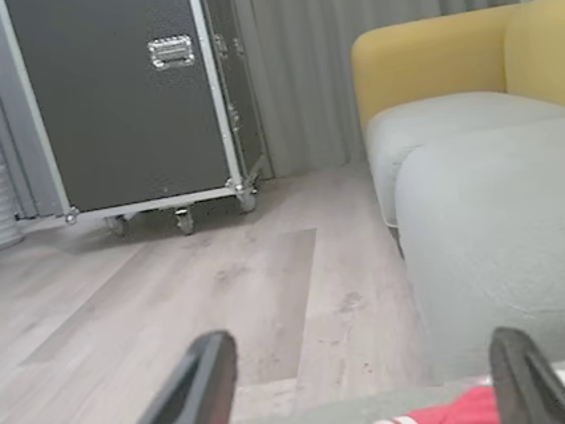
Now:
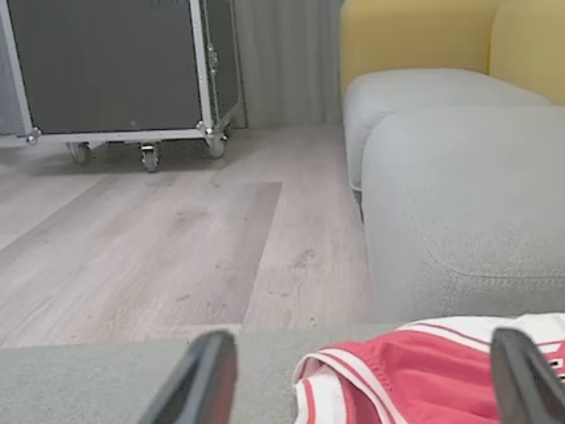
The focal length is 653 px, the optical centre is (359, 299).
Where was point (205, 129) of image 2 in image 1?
[234, 186]
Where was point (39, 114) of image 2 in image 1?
[74, 194]
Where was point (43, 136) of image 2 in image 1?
[81, 214]
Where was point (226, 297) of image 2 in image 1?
[278, 351]
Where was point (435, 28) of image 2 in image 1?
[447, 55]
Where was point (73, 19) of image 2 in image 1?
[97, 98]
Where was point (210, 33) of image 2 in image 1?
[228, 93]
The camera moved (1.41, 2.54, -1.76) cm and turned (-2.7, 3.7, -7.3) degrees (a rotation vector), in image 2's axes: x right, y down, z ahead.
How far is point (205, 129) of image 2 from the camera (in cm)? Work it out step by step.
Match in image 1: (234, 186)
Lens distortion: small
Without the rotation = (234, 186) rotated by (2.7, -3.7, 7.3) degrees = (206, 134)
Parallax in y = 134 - 129 = 5 px, too small to triangulate
Depth by eye ≈ 250.0 cm
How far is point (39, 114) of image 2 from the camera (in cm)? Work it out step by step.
Match in image 1: (74, 194)
Lens distortion: small
Without the rotation = (74, 194) rotated by (2.7, -3.7, 7.3) degrees = (38, 119)
Parallax in y = 119 - 114 = 5 px, too small to triangulate
Depth by eye ≈ 243.0 cm
